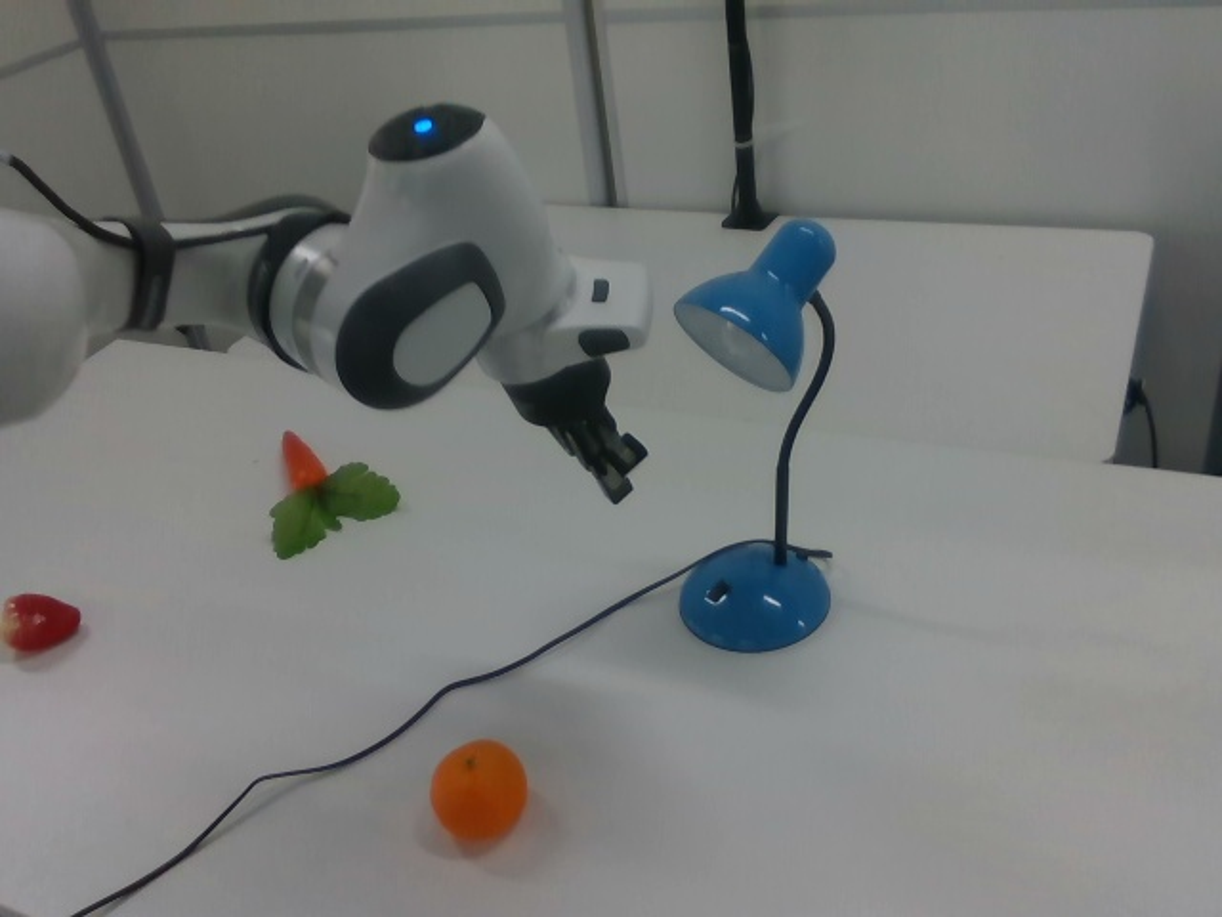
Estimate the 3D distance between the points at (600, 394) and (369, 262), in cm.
21.6
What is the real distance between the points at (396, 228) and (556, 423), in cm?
20.7
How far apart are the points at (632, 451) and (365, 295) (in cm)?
25.3
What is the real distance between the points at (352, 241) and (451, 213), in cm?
5.9
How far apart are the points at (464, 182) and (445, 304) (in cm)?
7.0
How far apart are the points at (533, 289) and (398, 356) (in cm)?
11.0
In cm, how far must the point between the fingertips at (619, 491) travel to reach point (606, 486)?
2.6
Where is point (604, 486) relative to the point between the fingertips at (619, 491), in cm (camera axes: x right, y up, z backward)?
-1.2, 0.5, 2.5
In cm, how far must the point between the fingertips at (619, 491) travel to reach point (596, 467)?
6.0
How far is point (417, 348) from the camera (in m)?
0.667
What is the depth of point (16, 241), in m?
0.519
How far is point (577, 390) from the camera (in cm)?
79.9
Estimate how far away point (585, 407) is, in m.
0.811
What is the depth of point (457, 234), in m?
0.673
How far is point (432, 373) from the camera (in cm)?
68.1
